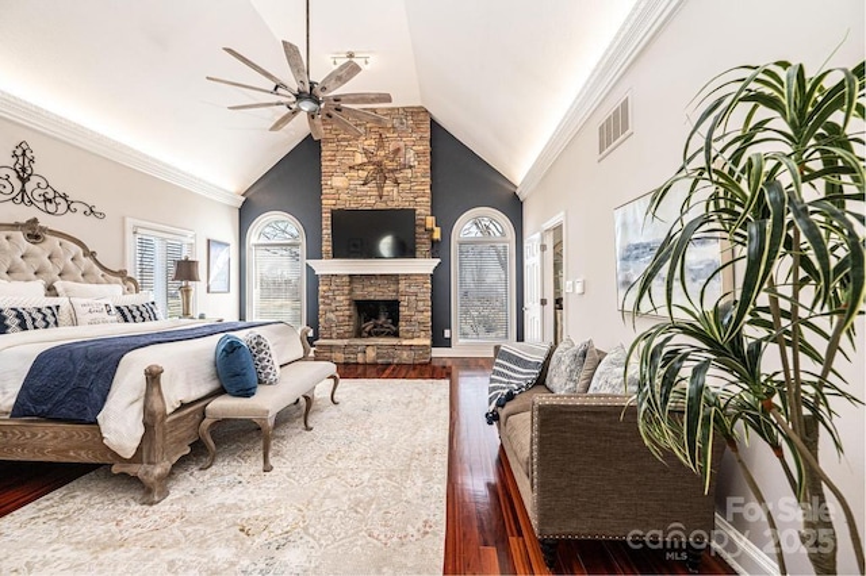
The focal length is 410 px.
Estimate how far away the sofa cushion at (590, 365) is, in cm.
247.3
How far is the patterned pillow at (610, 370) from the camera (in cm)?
211.9
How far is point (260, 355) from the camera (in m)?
3.070
